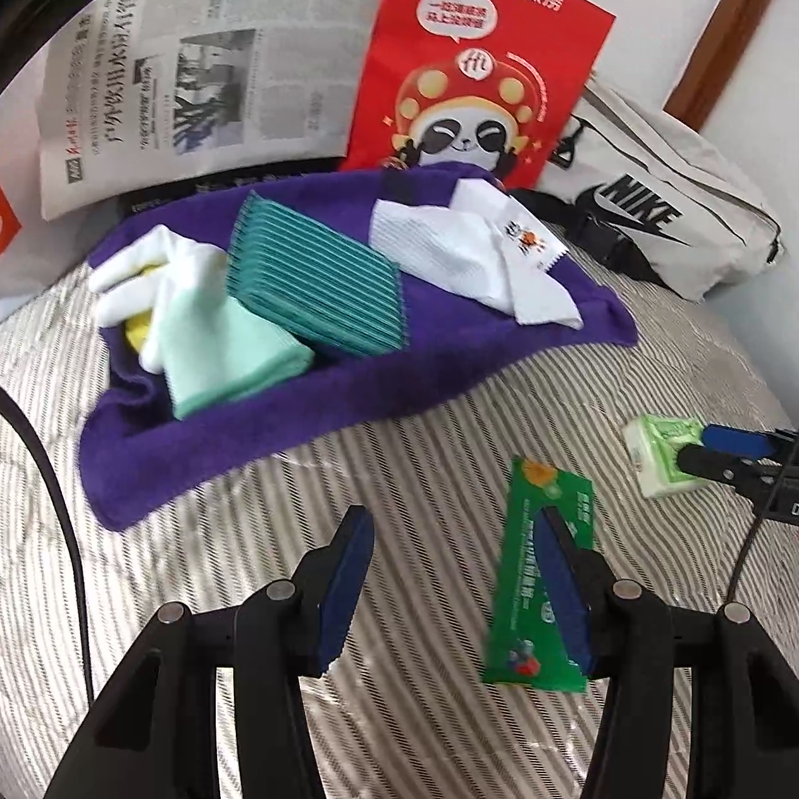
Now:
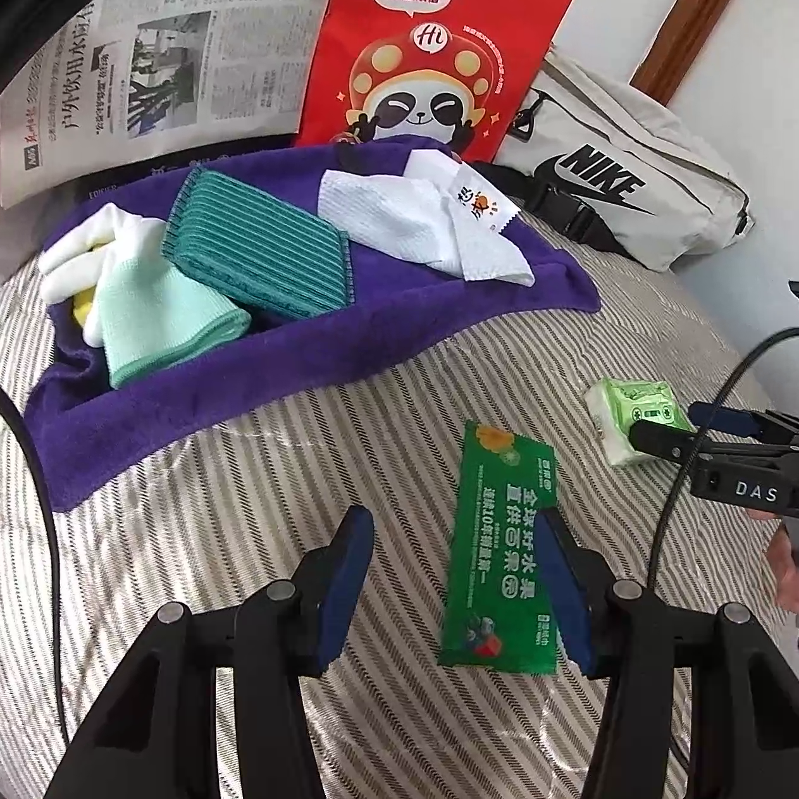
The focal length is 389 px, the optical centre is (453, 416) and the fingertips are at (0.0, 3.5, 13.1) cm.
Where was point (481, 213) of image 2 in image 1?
[528, 249]
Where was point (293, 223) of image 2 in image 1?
[350, 257]
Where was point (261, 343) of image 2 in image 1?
[324, 379]
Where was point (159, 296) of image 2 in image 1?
[218, 327]
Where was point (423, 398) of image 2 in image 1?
[474, 433]
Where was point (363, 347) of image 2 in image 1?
[419, 385]
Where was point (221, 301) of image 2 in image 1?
[283, 337]
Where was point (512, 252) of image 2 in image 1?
[560, 293]
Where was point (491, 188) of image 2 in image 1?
[539, 225]
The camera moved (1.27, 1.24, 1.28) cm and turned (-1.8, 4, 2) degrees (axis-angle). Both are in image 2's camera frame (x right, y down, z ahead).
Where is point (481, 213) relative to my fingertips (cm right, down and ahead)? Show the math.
Match in image 1: (528, 249)
Lens distortion: too large to triangulate
Depth by eye ≈ 24.8 cm
Right of the camera ≈ 2.0 cm
Down from the camera ≈ -14.4 cm
Offset = (right, down, depth) - fingertips = (2.0, -14.4, 24.8) - (0.0, 3.5, 13.1) = (2.0, -17.9, 11.7) cm
Between the fingers? no
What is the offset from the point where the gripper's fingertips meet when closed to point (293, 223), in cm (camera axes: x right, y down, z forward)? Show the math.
Match in image 1: (350, 257)
Lens distortion: too large to triangulate
Depth by eye ≈ 18.9 cm
Right of the camera ≈ -9.1 cm
Down from the camera ≈ -11.0 cm
Offset = (right, down, depth) - fingertips = (-9.1, -11.0, 18.9) - (0.0, 3.5, 13.1) = (-9.1, -14.5, 5.8) cm
Between the fingers? no
